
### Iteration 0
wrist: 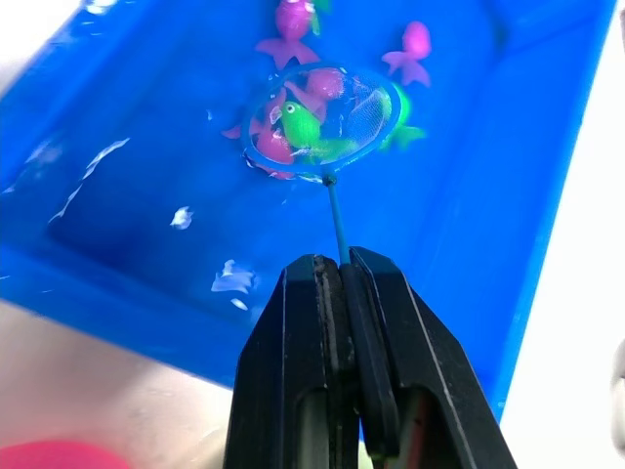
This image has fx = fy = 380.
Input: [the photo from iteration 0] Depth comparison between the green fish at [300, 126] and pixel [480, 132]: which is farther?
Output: pixel [480, 132]

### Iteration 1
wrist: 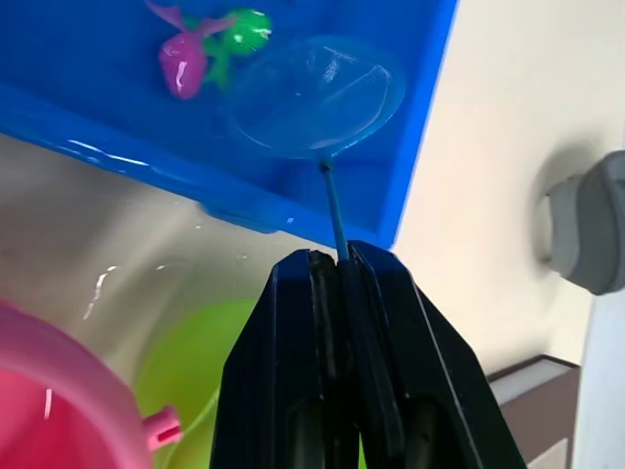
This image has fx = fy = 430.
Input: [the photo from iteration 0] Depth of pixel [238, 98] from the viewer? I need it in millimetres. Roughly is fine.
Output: 176 mm
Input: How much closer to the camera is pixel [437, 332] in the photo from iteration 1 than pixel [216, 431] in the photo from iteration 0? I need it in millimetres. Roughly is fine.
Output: 104 mm
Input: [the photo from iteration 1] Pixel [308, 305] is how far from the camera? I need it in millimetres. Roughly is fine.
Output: 68 mm
